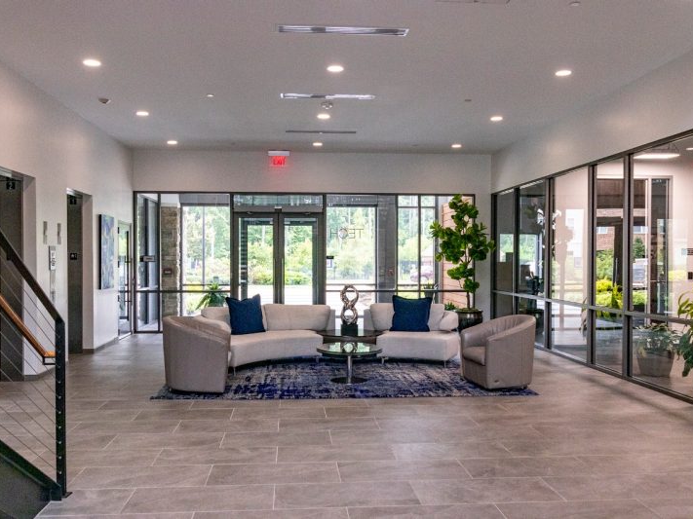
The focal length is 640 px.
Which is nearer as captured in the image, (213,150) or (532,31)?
(532,31)

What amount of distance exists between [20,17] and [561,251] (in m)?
7.17

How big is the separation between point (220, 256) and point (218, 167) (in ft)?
5.38

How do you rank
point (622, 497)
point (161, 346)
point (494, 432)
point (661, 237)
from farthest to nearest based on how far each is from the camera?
point (161, 346) → point (661, 237) → point (494, 432) → point (622, 497)

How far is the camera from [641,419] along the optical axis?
5.64 m

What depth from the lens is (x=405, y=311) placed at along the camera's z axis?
883 centimetres

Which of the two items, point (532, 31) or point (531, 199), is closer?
point (532, 31)

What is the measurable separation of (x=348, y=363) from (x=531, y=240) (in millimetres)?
4484

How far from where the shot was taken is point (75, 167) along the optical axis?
871 cm

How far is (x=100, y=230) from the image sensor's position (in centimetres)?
957

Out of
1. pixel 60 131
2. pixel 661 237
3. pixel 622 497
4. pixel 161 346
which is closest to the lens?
pixel 622 497

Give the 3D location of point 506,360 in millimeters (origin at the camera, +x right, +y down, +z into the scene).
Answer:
(1666, 1057, 6700)

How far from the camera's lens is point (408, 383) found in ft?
23.5

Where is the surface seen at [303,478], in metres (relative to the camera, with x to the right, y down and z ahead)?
(-0.27, 1.40, 4.09)

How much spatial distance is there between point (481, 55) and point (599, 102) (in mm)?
2481

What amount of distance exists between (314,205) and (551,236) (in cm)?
446

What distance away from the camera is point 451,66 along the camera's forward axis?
6.60 meters

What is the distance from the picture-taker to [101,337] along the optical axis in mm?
9799

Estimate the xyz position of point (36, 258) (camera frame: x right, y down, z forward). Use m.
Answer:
(-3.55, -0.01, 7.30)

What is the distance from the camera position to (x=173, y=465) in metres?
4.32

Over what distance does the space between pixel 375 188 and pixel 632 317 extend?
226 inches

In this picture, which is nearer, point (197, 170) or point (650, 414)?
point (650, 414)

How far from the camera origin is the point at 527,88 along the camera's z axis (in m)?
7.41
